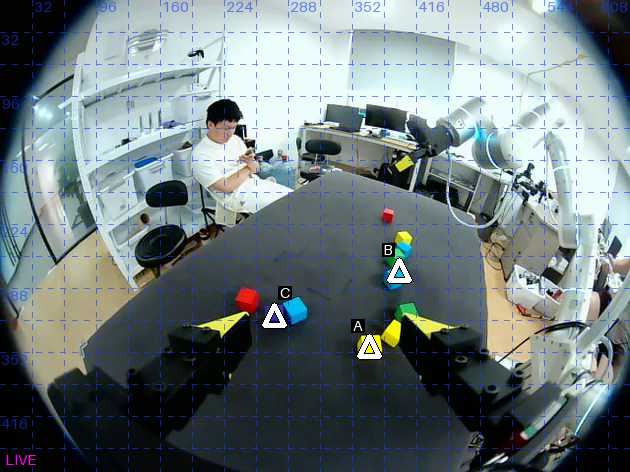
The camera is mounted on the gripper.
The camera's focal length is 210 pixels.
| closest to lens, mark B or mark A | mark A |
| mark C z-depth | 30.8 centimeters |
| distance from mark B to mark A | 18.5 centimeters |
